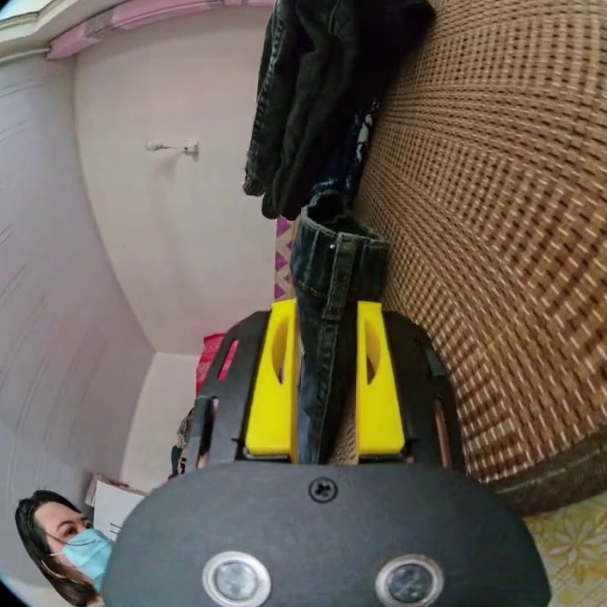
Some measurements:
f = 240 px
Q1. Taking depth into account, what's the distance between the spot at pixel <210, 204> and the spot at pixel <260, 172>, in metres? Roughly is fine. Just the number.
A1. 1.88

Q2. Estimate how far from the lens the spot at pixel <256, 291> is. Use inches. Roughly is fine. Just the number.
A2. 106

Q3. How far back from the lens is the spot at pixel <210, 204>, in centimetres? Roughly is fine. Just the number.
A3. 198

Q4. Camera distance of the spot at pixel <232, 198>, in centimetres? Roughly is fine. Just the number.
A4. 194

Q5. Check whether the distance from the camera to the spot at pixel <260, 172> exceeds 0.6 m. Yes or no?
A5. no

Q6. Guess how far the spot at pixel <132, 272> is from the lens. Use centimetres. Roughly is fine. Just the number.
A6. 246

